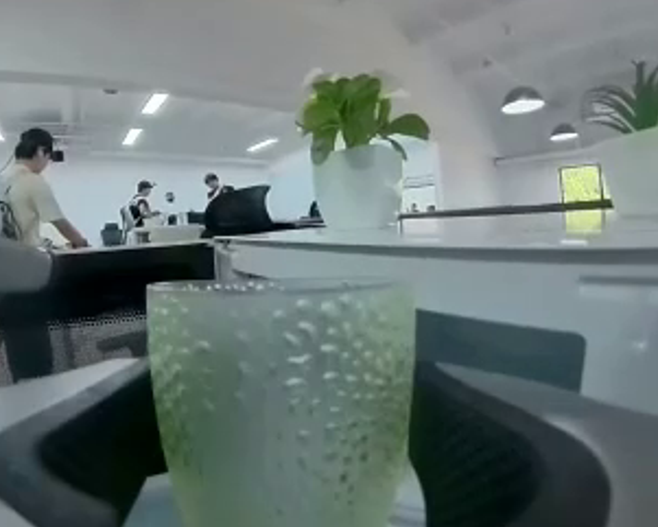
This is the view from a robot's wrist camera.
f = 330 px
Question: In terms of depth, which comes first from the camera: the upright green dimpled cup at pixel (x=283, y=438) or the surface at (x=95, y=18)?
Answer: The upright green dimpled cup at pixel (x=283, y=438)

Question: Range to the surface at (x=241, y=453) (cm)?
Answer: Approximately 7.1cm

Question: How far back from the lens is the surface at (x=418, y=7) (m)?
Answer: Approximately 3.119m

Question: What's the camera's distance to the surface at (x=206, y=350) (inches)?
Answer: Approximately 2.5in

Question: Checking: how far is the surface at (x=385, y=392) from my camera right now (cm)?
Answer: Approximately 7.8cm

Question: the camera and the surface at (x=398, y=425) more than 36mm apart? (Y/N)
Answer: Y

